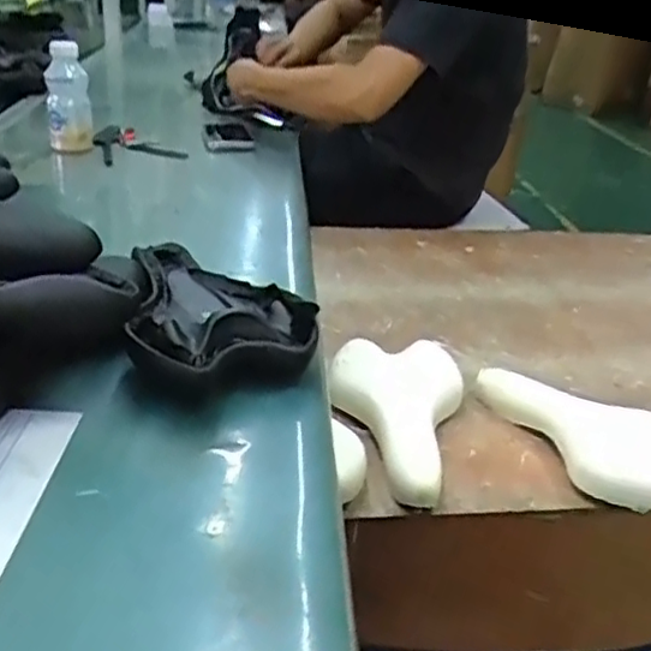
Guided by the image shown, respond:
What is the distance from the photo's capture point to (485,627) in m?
0.911

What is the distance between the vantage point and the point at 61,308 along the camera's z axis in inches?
21.14

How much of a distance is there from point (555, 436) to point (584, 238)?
2.572 feet

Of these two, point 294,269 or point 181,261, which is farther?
point 294,269

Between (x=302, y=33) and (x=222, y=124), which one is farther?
(x=302, y=33)

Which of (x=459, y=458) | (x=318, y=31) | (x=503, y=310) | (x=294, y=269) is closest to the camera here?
(x=459, y=458)

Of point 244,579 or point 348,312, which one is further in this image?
point 348,312

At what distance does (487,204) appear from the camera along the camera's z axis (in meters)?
1.773

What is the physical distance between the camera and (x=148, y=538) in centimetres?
47.6

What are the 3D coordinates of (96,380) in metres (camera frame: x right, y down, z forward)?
(-0.179, 0.043, 0.592)

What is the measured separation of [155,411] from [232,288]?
156 mm

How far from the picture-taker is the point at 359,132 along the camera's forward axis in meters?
1.617

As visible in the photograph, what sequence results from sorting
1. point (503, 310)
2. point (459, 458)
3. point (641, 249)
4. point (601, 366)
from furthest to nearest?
point (641, 249) > point (503, 310) > point (601, 366) > point (459, 458)

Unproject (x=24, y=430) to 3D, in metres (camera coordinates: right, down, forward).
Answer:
(-0.214, 0.075, 0.537)

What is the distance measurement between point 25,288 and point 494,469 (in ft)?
1.664

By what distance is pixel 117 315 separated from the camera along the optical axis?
54.3 cm

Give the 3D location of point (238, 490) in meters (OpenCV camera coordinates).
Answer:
(-0.060, 0.114, 0.522)

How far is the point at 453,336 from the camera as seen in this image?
3.661ft

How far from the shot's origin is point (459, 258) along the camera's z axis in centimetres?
149.8

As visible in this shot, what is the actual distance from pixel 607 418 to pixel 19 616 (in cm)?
65.4

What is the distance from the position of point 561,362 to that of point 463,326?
0.561ft

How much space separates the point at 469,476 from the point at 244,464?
1.061ft

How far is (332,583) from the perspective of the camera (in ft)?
1.449
